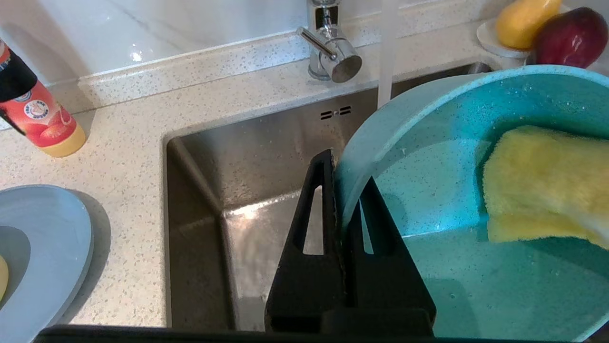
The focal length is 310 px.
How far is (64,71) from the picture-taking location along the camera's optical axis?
0.432 meters

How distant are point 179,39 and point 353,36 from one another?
0.265 m

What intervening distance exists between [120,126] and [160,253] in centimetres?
22.8

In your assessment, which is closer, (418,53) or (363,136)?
(363,136)

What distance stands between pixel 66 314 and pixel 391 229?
0.344 metres

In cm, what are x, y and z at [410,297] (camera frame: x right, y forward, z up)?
(2.4, 7.0, -2.8)

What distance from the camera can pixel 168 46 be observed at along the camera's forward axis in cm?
44.4

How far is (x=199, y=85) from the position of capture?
489 mm

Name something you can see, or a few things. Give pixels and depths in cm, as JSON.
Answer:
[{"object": "grey plate", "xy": [42, 247], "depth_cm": 32.0}]

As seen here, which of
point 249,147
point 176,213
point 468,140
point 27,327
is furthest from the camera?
point 249,147

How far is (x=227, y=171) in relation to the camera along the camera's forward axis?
511mm

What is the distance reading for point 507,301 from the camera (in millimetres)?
131

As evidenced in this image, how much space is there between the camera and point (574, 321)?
11.0 cm

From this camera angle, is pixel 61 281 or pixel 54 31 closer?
pixel 61 281

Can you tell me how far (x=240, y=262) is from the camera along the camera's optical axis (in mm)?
534

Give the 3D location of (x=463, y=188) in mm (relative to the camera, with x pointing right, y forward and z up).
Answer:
(77, 148, -6)

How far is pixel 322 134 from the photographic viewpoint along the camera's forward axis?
0.506 meters

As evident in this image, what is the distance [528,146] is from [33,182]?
0.510 metres
